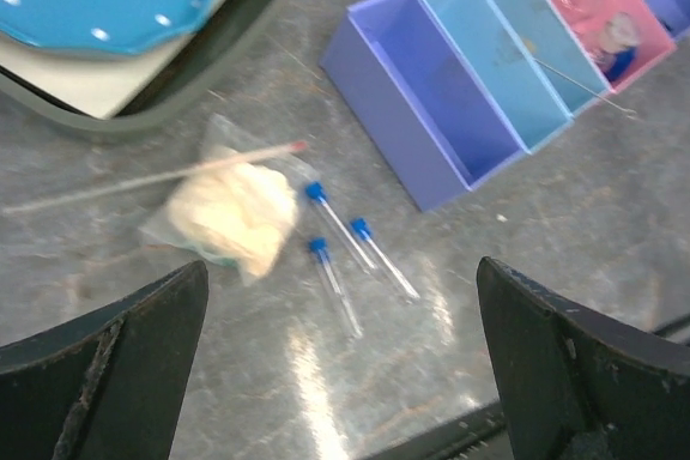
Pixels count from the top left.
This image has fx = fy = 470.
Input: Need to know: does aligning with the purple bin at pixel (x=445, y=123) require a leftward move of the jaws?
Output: nope
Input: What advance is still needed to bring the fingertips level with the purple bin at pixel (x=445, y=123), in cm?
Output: Along the gripper's pointing direction, the purple bin at pixel (x=445, y=123) lies ahead of the fingertips by 26.0 centimeters.
